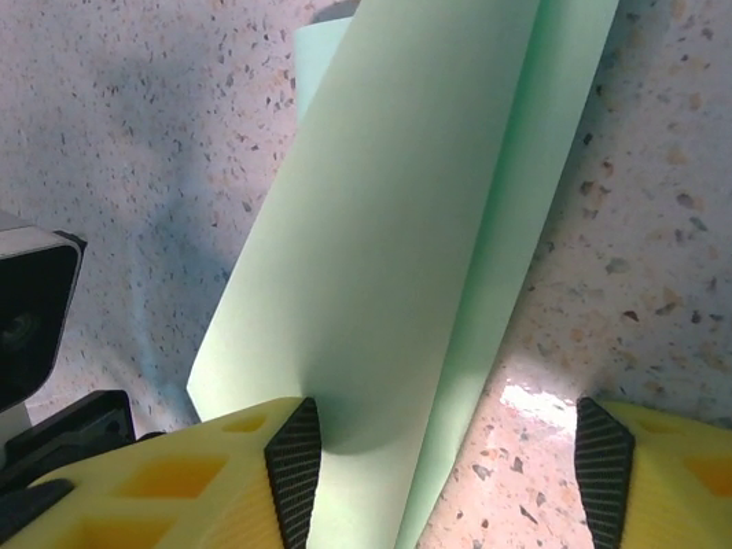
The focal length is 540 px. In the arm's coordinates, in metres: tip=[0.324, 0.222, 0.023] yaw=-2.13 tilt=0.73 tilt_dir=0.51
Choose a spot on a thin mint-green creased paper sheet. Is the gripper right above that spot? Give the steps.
Thin mint-green creased paper sheet: pixel (367, 302)
Where the gripper would land: (498, 393)
Gap right in the picture: about -0.012 m
Gap up in the picture: about 0.021 m
Picture right, in the arm's axes = (cos(yaw), sin(yaw)) = (cos(-2.13), sin(-2.13)) = (-0.531, -0.848)
Picture up, in the arm's axes = (-sin(yaw), cos(yaw)) = (0.848, -0.531)
Move = gap right * picture right + gap up * picture up = -0.012 * (-0.531, -0.848) + 0.021 * (0.848, -0.531) = (0.024, -0.001) m
Goal = tip + move = (0.324, 0.222) + (0.024, -0.001) = (0.348, 0.221) m
Distance to move = sqrt(0.024^2 + (-0.001)^2) = 0.024 m
Lined up (within 0.02 m)? 0.024 >= 0.02, so no
